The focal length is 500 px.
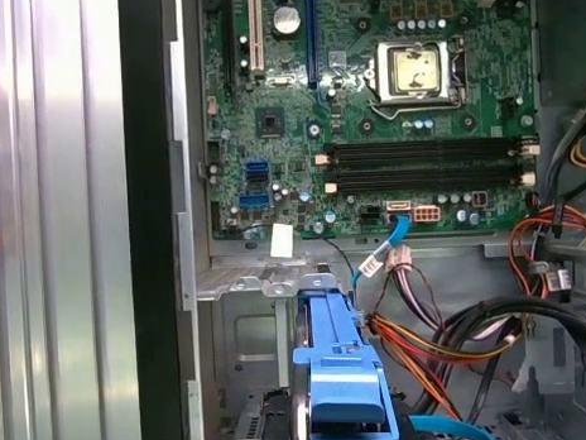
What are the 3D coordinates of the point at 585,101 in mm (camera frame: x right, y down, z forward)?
(217, -87, 365)

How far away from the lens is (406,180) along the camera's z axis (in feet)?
1.20

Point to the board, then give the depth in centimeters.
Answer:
[403,106], 37.1 centimeters

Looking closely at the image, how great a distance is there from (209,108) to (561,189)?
27.4 centimetres

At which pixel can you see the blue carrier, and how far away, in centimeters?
(346, 385), 11.6 centimeters

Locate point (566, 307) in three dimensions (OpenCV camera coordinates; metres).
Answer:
(0.162, 0.052, 0.291)

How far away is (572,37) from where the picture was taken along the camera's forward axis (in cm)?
32.9

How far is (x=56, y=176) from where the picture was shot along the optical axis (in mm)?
398

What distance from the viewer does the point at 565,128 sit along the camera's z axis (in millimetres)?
375

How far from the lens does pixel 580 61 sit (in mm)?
321

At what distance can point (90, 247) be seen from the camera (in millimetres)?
398

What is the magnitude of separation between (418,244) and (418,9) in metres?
0.17

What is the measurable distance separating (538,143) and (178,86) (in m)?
0.26

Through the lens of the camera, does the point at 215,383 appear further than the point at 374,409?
Yes

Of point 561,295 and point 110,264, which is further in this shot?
point 110,264

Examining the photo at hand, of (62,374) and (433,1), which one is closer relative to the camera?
(433,1)

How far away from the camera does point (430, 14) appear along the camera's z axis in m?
0.37

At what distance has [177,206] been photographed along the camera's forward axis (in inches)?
8.82

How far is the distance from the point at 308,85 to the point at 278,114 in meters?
0.03
